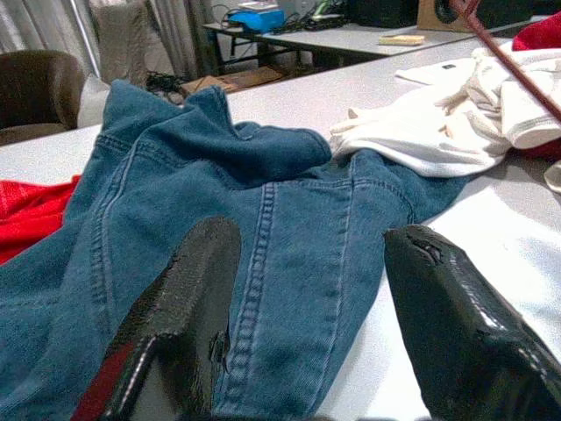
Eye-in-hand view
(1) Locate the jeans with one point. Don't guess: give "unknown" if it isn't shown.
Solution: (264, 210)
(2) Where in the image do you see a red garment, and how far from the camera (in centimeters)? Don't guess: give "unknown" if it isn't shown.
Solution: (26, 216), 27.7cm
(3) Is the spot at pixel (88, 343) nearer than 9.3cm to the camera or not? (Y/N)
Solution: N
